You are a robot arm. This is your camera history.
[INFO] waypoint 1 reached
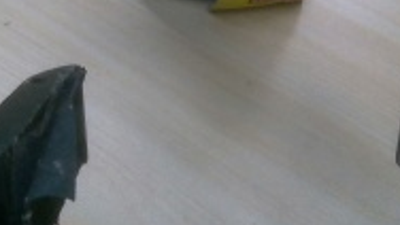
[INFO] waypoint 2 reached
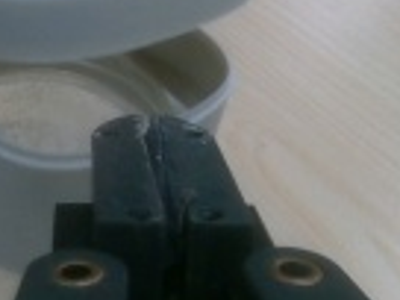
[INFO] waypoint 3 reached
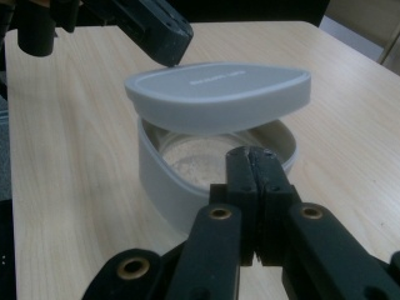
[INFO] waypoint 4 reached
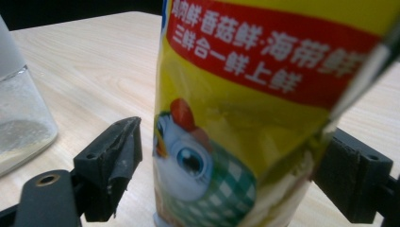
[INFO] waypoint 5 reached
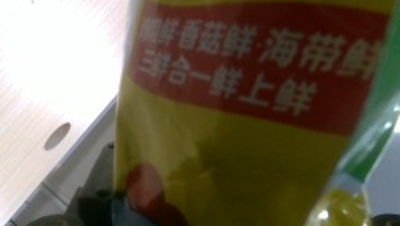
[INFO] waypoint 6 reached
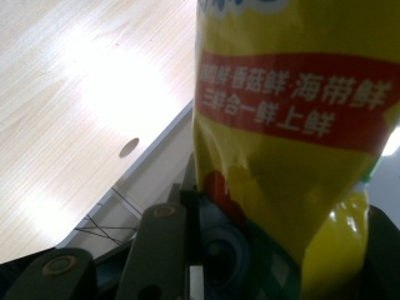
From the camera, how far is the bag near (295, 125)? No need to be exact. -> 6cm
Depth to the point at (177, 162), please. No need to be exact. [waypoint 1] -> 15cm
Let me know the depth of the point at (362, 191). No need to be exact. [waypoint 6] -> 6cm
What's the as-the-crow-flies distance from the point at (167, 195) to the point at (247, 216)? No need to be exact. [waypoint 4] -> 3cm
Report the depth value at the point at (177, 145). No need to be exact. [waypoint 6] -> 256cm
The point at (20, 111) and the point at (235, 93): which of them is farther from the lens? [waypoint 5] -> The point at (20, 111)
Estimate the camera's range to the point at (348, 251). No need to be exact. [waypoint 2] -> 27cm
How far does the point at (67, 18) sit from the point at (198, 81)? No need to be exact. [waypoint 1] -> 6cm
